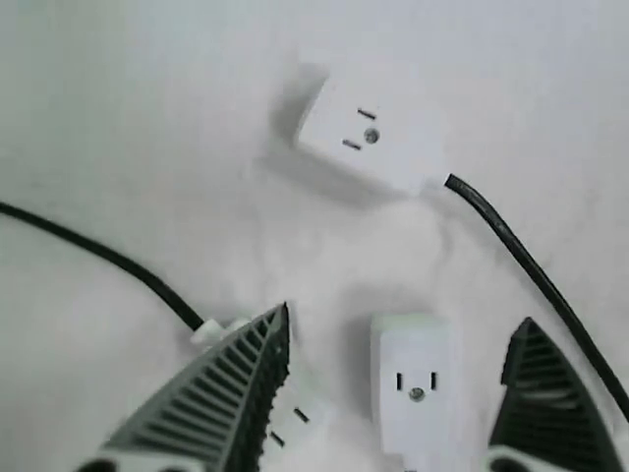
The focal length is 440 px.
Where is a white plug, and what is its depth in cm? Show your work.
Location: (409, 343)
Opposite edges: (371, 393), (449, 391)
Size in the image = sqrt((449 - 371)^2 + (393 - 391)^2) = 78 px
True size: about 2.7 cm
Distance = focal length * true size / size in the image = 440 * 2.7 / 78 = 15.2 cm
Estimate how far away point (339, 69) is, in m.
0.18
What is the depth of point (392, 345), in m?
0.16
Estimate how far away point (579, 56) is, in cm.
18.5
